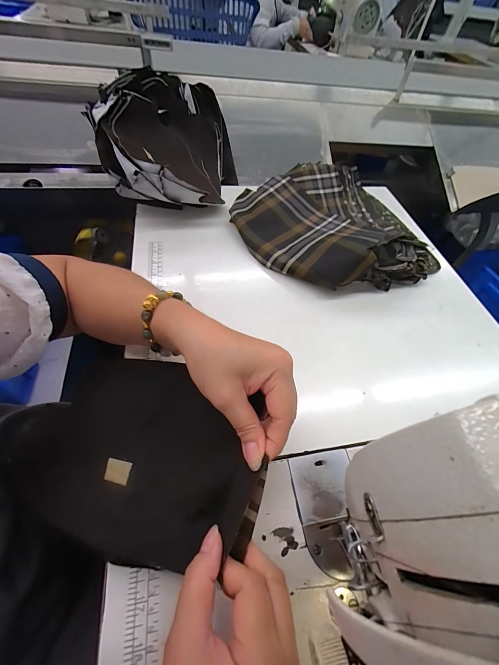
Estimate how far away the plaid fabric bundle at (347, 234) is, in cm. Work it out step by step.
Opposite edges: (243, 242), (425, 243)
True span ≈ 30.5 cm
Apparent span = √((425 − 243)² + (243 − 242)²) = 182 px
Focal length ≈ 280 px
Depth = focal length × true span / apparent span = 280 × 30.5 / 182 = 46.9 cm
